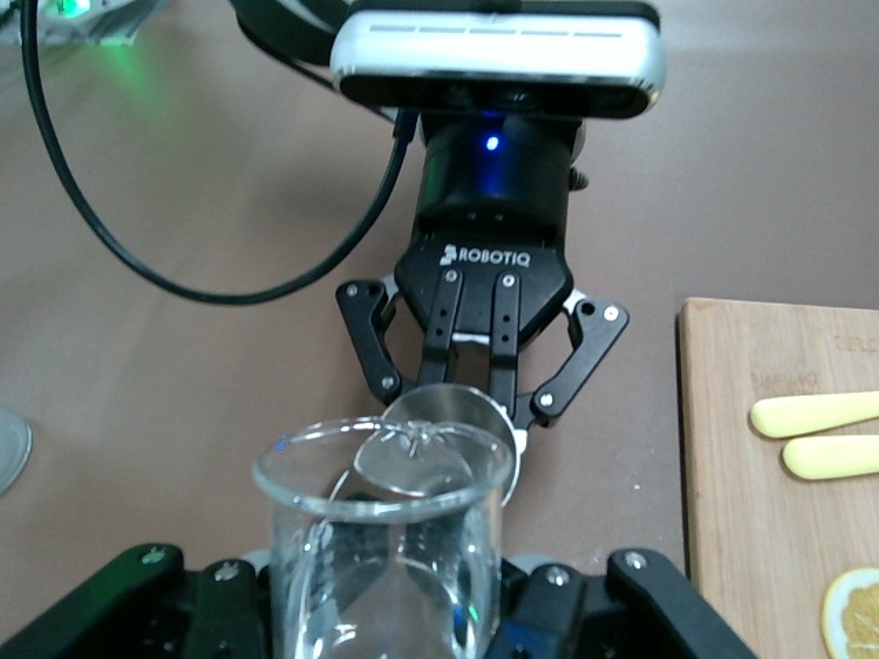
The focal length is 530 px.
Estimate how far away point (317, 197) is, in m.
0.456
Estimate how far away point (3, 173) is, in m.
0.523
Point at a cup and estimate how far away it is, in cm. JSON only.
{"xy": [386, 562], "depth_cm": 11.1}
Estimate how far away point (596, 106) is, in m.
0.162
